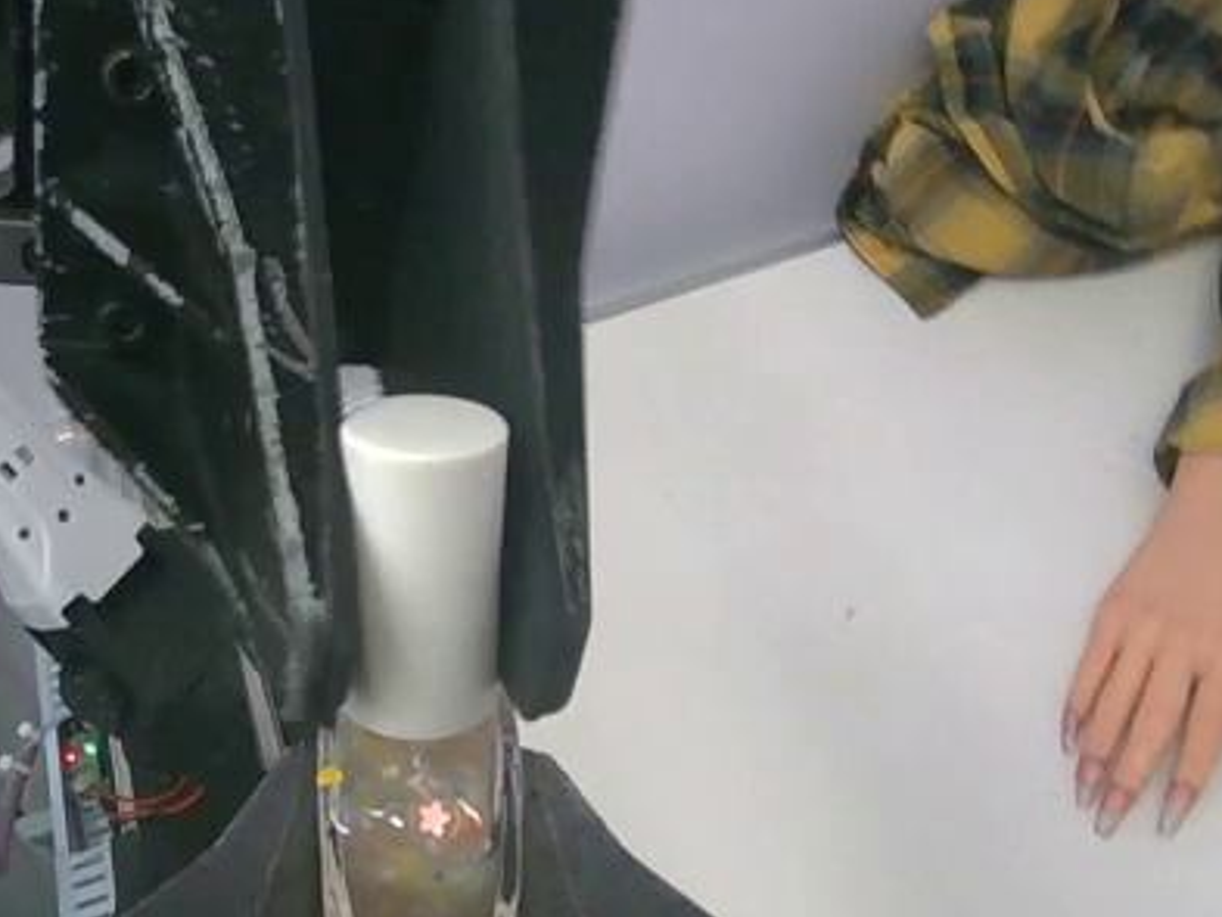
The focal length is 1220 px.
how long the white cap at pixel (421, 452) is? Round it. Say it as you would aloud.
Three centimetres.
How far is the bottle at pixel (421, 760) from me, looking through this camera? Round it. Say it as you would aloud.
Twelve centimetres.
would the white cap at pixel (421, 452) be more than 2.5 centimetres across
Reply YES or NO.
NO.
